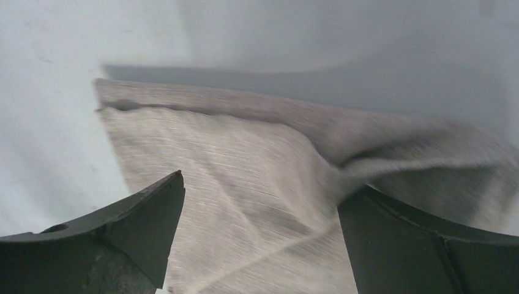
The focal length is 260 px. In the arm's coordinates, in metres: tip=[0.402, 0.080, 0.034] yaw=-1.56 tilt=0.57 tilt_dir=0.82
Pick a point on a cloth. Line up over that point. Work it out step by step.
Cloth: at (275, 155)
Where the gripper would land: (269, 163)
Offset right in the picture ≈ 0.004 m
Offset up in the picture ≈ 0.008 m
Picture right, in the arm's axes = (cos(yaw), sin(yaw)) = (cos(-1.56), sin(-1.56)) = (0.011, -1.000)
Picture up, in the arm's axes = (-sin(yaw), cos(yaw)) = (1.000, 0.011)
Move = offset right * picture right + offset up * picture up = 0.004 * (0.011, -1.000) + 0.008 * (1.000, 0.011) = (0.008, -0.004) m
Goal = tip + move = (0.402, 0.080) + (0.008, -0.004) = (0.410, 0.076) m
Distance to move = sqrt(0.008^2 + (-0.004)^2) = 0.009 m
Lined up already (within 0.02 m)? 0.009 < 0.02, so yes
